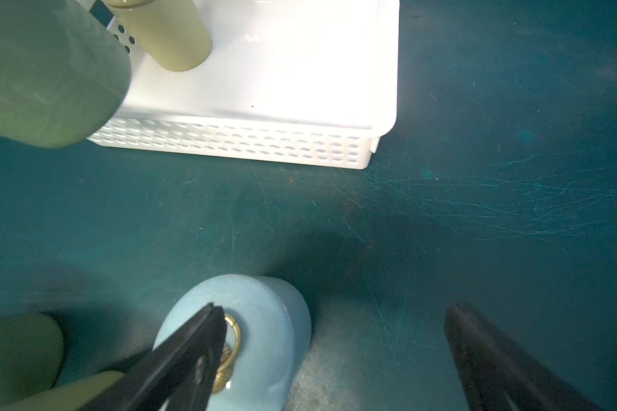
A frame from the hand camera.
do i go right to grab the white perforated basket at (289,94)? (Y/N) N
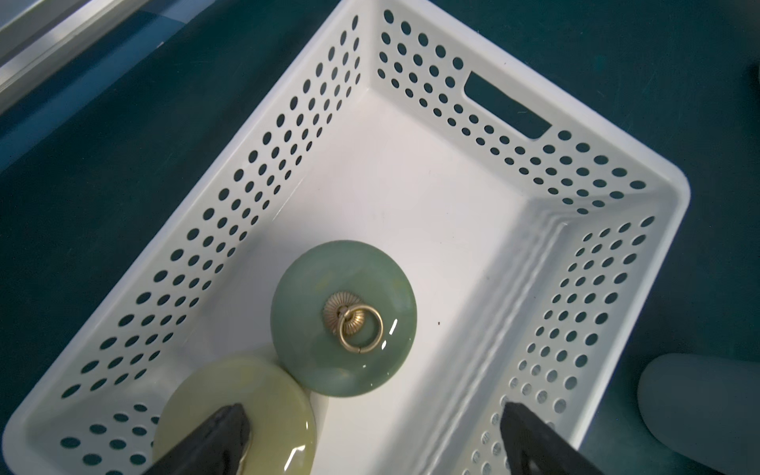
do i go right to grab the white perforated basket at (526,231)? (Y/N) Y
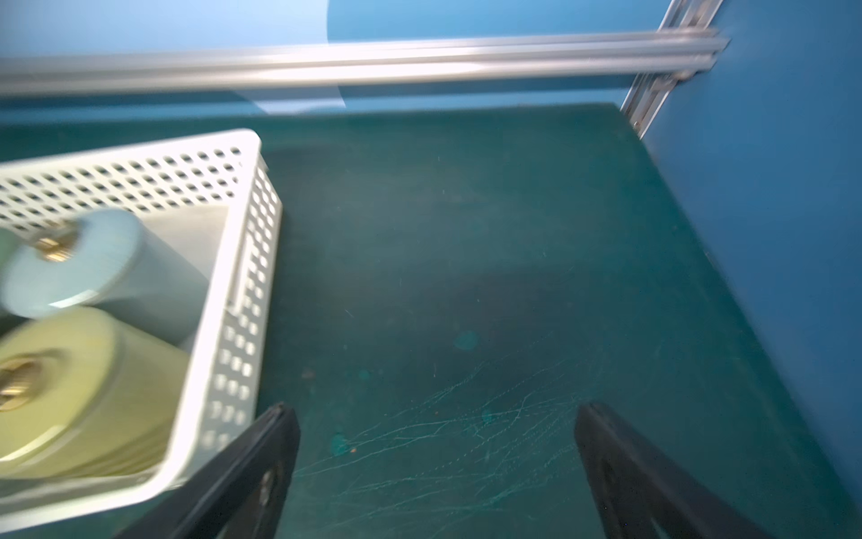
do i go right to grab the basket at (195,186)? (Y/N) N
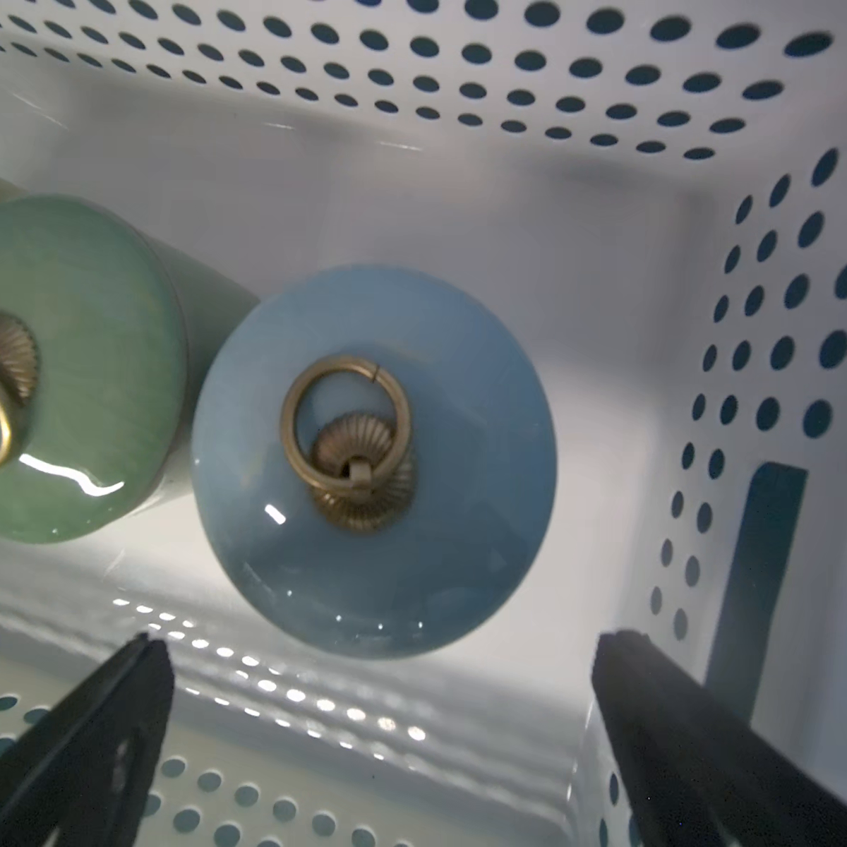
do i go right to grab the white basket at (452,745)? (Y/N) Y
